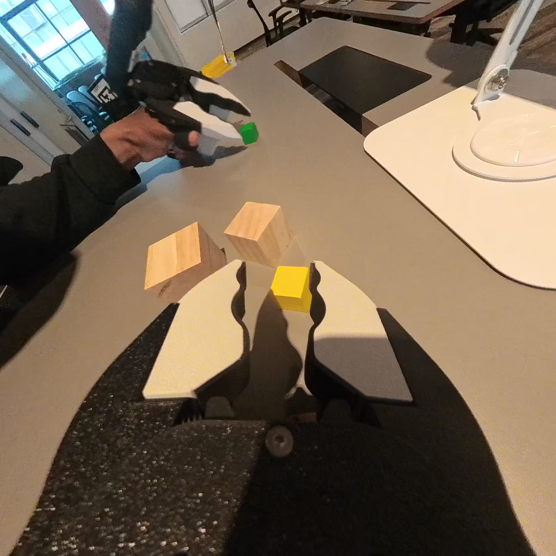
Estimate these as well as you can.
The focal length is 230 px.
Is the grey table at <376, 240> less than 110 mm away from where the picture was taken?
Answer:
no
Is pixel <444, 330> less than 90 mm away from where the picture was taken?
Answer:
no
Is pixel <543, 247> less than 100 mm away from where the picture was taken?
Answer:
no
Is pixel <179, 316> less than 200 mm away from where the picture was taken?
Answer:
yes
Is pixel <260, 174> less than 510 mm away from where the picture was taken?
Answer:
yes
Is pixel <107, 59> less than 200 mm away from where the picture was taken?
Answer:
no
